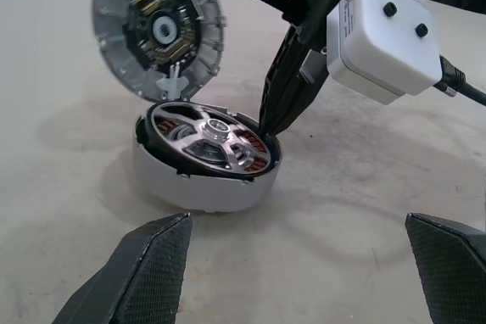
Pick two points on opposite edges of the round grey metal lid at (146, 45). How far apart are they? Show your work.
Real span ≈ 7.4 cm
Edges: (99, 45), (223, 45)
Span in the image = 223 − 99 = 124 px
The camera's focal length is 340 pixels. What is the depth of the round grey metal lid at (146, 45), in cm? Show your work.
Depth = focal length × real span ÷ span in the image = 340 × 7.4 ÷ 124 = 20.3 cm
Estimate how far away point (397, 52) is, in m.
0.133
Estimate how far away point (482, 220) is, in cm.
24.5
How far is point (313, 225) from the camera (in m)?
0.220
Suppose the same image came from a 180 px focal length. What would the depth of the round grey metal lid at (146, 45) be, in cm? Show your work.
Depth = focal length × real span ÷ span in the image = 180 × 7.4 ÷ 124 = 10.7 cm
